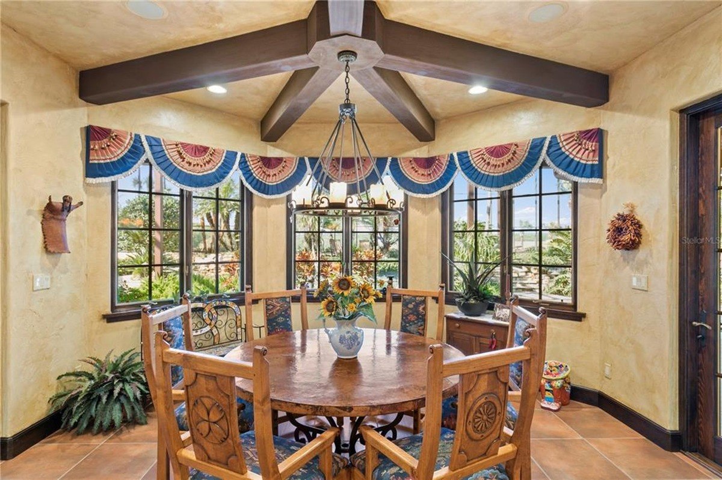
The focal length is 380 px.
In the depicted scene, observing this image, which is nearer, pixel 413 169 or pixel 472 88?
pixel 472 88

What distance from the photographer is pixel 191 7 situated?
7.36 ft

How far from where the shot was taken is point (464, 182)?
4352 mm

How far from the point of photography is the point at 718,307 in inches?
96.9

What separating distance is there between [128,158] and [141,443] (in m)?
2.27

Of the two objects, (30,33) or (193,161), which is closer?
(30,33)

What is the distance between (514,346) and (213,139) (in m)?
3.43

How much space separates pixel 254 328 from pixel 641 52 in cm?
423

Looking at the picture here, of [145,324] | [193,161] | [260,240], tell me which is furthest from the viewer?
[260,240]

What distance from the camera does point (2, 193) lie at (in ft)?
8.18

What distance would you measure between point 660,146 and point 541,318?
1913 millimetres

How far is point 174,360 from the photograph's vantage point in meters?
1.39

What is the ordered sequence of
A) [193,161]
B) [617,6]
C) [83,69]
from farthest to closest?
1. [193,161]
2. [83,69]
3. [617,6]

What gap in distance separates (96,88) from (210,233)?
1.67 metres

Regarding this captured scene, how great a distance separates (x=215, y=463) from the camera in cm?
141

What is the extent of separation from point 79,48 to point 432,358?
10.5 feet

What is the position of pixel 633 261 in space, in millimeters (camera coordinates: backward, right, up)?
(-2920, 2069, -160)

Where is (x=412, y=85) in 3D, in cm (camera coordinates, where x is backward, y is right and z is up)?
(-343, 46, 139)

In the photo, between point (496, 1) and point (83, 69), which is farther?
point (83, 69)

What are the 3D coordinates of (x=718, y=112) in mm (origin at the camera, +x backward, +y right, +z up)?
(-2438, 2269, 813)

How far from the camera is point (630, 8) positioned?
7.46 ft

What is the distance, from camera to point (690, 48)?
2459 mm

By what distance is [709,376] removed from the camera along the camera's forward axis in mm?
2496
